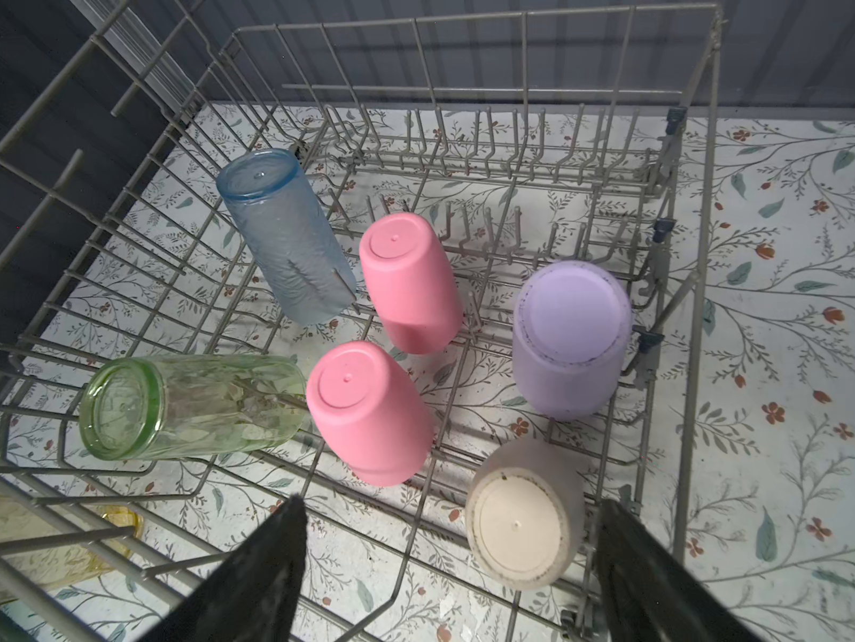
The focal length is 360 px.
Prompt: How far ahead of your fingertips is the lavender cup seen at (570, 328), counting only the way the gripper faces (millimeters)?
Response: About 102 mm.

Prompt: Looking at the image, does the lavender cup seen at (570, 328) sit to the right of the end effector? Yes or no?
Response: Yes.

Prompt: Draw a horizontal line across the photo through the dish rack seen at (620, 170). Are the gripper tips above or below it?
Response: Below.

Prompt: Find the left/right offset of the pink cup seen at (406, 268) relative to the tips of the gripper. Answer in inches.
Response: 1.2 in to the left.

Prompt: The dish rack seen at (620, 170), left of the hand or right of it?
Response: Right.

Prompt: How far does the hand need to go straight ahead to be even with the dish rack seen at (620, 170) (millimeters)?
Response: About 374 mm.

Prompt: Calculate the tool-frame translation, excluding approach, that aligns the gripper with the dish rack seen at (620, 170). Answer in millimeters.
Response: 201 mm to the right, 39 mm up.

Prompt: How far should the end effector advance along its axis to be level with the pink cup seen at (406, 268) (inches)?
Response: About 7.6 in.

